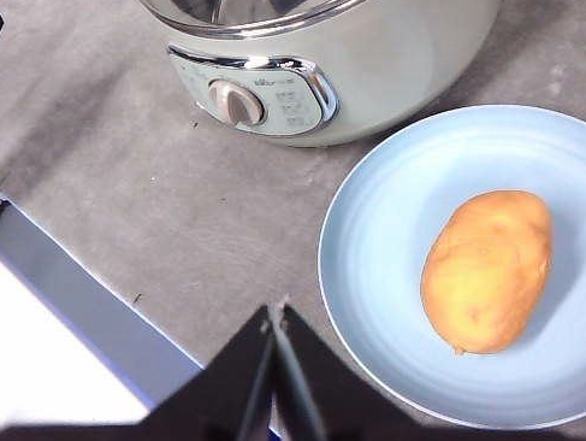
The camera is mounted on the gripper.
Quick check: how far is the plate at x=386, y=229 from the spot at x=479, y=83 (cm)?
Answer: Approx. 13.1cm
Quick check: how far is the spot at x=288, y=11 from the spot at x=532, y=45 (cm)?
Answer: Approx. 19.4cm
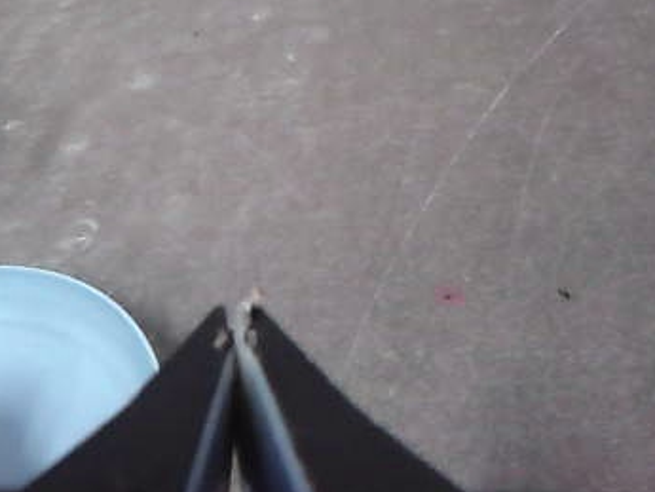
Quick check: how far is the spot at x=340, y=23 from the spot at x=635, y=462 (cm)?
Answer: Approx. 29.7cm
Quick check: how far is the spot at x=297, y=23 from the spot at x=245, y=413 (cm)?
Answer: Approx. 39.6cm
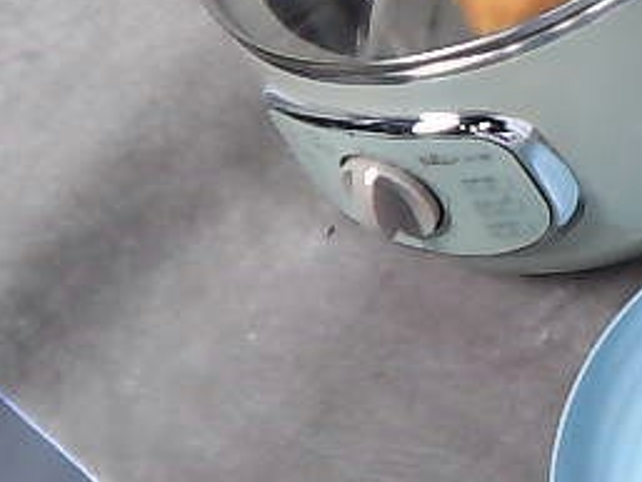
Quick check: how far is the spot at x=63, y=83 from the spot at x=268, y=23 (cm)?
Answer: Approx. 31.3cm
Quick check: how far is the spot at x=83, y=275 from the spot at x=61, y=445 (cm)?
Answer: Approx. 9.6cm
